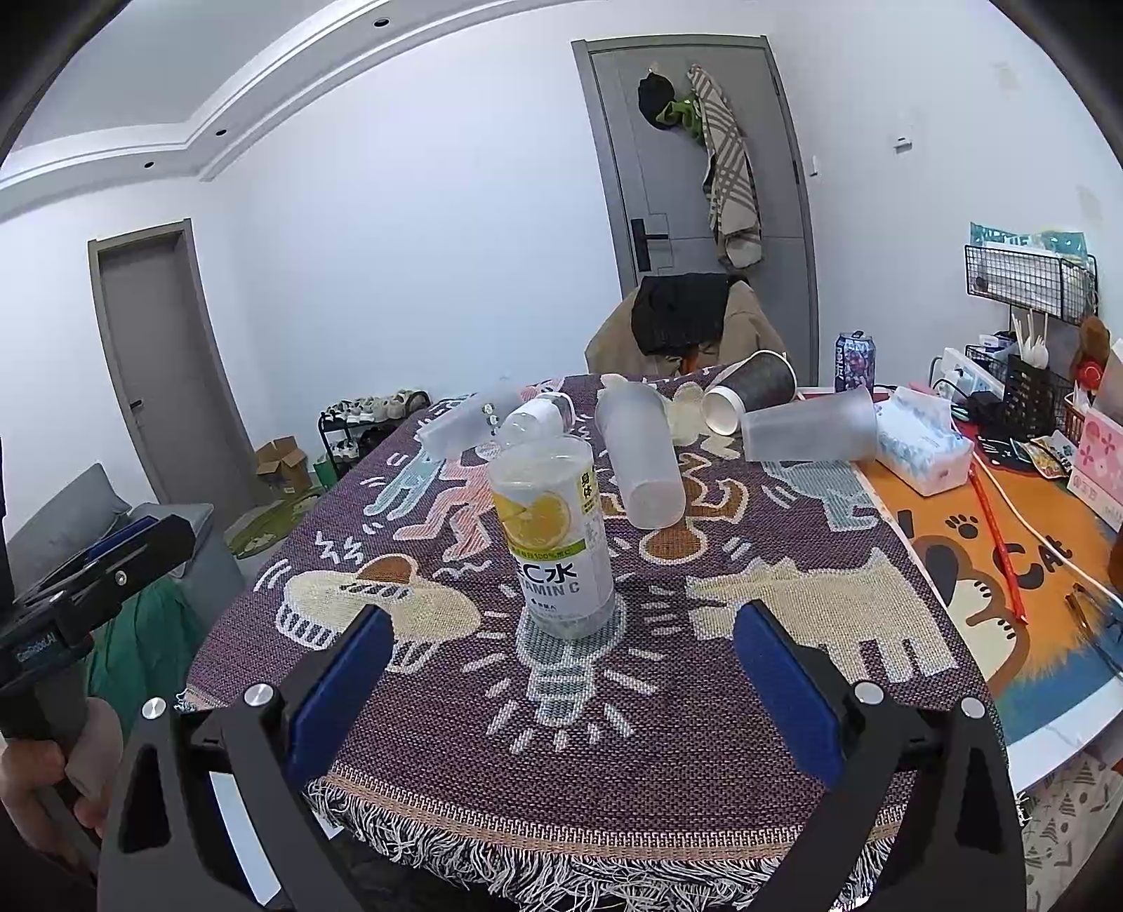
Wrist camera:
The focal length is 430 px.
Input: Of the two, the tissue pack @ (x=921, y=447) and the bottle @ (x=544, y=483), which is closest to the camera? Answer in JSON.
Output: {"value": "bottle"}
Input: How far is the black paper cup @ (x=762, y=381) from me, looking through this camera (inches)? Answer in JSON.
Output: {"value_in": 20.2}
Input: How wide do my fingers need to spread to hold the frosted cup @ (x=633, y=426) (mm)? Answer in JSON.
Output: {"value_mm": 64}
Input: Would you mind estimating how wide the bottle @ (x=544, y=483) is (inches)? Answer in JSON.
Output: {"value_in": 2.3}
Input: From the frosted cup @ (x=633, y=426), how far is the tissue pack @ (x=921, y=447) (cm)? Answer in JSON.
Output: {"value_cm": 31.9}
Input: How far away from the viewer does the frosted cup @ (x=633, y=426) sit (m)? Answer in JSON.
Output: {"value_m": 0.442}
